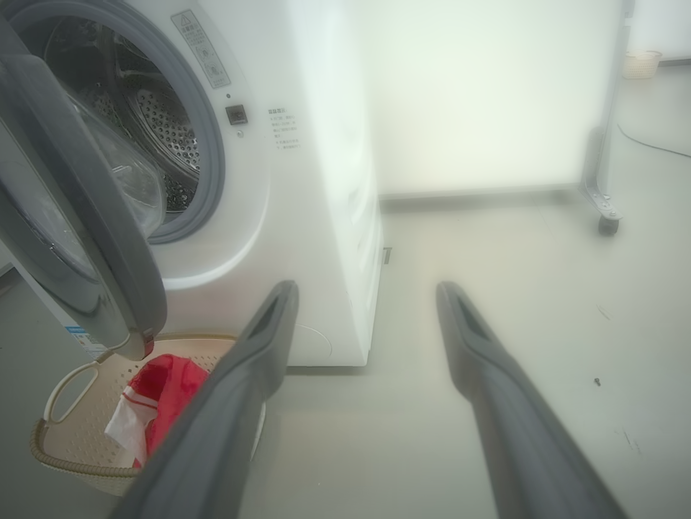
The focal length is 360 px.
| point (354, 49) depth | 68 centimeters |
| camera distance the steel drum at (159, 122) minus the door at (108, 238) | 48 centimeters |
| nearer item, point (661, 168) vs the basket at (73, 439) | the basket at (73, 439) |
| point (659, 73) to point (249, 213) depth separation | 173 centimeters |
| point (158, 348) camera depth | 58 centimeters |
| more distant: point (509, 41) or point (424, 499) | point (509, 41) |
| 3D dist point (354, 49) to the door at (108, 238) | 60 centimeters |
